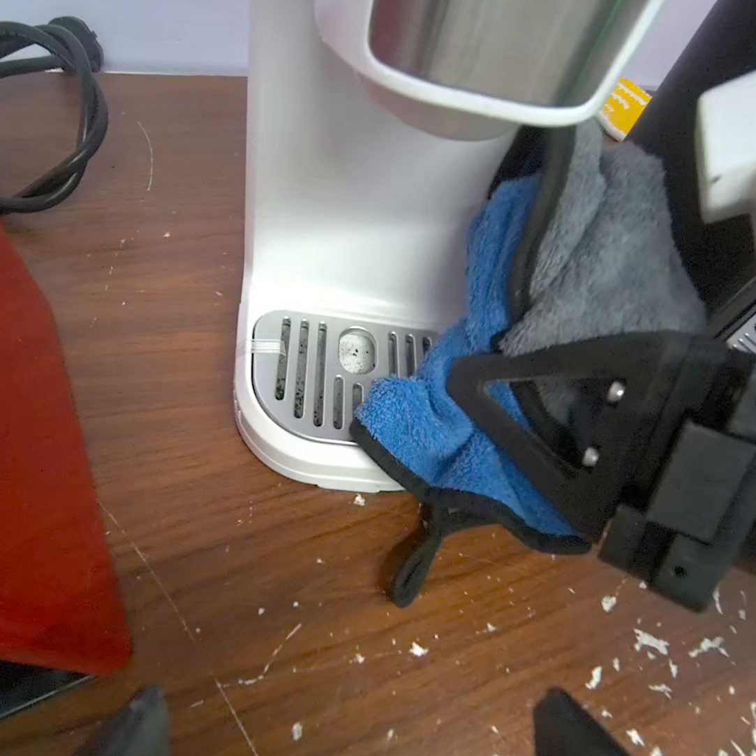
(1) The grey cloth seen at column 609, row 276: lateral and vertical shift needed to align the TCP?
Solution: right by 3.5 in, then up by 2.2 in
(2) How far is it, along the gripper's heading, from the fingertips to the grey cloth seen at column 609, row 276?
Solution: 3.9 in
